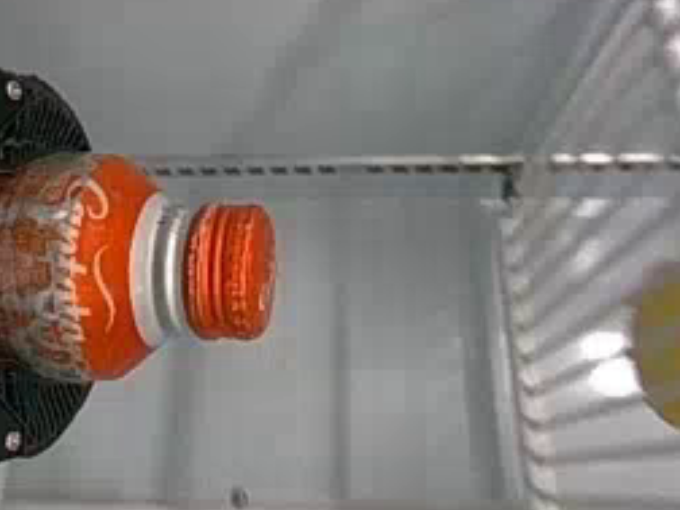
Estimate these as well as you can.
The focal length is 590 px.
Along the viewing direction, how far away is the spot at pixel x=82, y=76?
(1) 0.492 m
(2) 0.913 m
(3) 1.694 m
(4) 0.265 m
(4)
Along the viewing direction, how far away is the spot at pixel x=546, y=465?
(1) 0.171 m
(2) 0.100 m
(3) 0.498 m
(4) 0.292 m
(4)
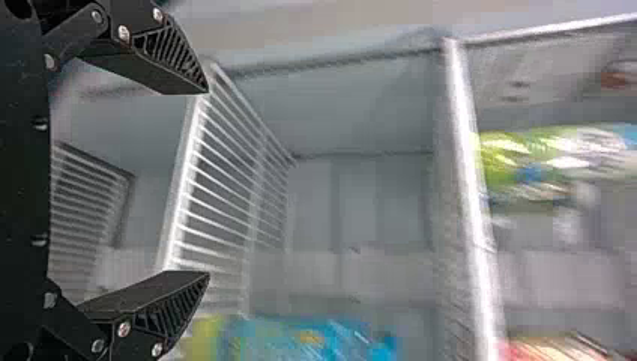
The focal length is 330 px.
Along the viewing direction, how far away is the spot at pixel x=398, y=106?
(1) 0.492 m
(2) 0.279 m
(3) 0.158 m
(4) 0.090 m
(1)
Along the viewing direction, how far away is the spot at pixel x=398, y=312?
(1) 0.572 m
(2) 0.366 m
(1)
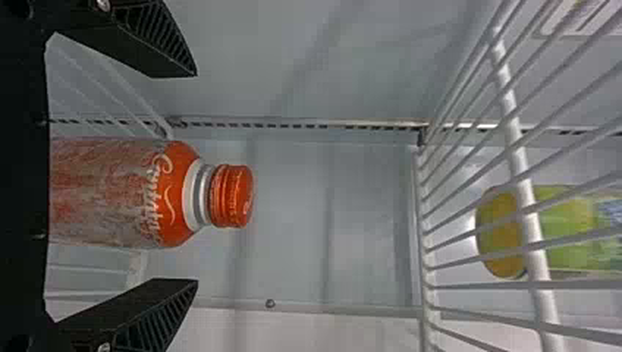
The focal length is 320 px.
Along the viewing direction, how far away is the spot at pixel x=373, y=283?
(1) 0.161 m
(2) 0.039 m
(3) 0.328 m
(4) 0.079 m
(3)
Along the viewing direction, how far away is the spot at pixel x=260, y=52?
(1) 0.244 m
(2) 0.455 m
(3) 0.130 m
(1)
